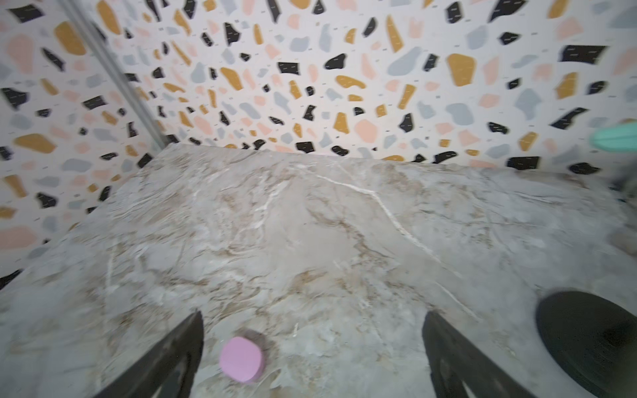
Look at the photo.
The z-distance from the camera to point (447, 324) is 8.2 centimeters.
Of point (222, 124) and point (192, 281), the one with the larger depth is point (222, 124).
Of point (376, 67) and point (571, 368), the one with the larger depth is point (376, 67).
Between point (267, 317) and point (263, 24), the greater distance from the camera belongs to point (263, 24).
